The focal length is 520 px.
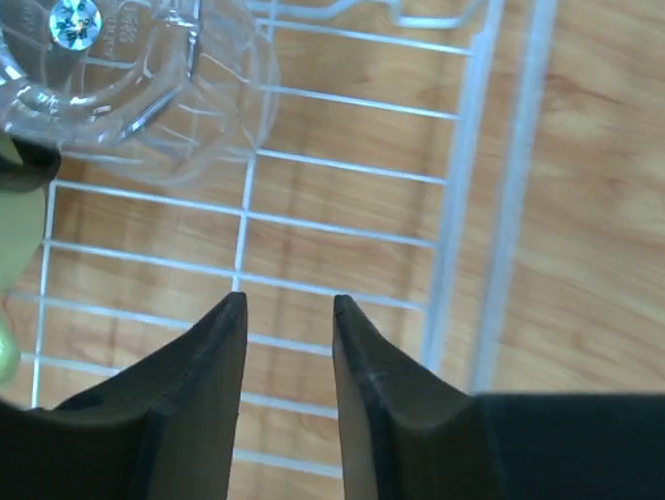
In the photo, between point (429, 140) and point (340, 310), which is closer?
point (340, 310)

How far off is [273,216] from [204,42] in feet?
0.43

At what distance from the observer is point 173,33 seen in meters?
0.12

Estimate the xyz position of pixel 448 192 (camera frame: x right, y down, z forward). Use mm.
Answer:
(57, -28, 255)

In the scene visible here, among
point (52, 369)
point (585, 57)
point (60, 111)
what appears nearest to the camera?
point (60, 111)

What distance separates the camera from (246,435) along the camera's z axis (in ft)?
0.89

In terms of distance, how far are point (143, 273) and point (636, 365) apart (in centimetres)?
25.4

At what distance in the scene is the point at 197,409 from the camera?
0.263 feet

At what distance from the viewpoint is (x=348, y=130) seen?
25.2cm

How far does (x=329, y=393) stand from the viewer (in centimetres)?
26.7

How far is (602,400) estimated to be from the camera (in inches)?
1.38

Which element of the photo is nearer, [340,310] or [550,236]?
[340,310]

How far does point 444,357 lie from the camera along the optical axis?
0.26 meters

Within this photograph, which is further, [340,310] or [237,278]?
[237,278]

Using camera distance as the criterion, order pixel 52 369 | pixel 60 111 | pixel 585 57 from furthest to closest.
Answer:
pixel 52 369 → pixel 585 57 → pixel 60 111

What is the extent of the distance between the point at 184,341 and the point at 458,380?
19.4cm

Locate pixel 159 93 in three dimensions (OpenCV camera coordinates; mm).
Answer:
(-43, -38, 123)

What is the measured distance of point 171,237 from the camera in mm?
259

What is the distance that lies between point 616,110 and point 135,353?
0.27 metres

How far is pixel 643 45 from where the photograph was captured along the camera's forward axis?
24.5 centimetres

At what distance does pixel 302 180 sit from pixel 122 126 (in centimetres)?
13.6

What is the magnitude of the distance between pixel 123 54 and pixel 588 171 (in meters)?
0.22

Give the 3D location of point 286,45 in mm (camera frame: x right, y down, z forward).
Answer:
(-23, -99, 247)
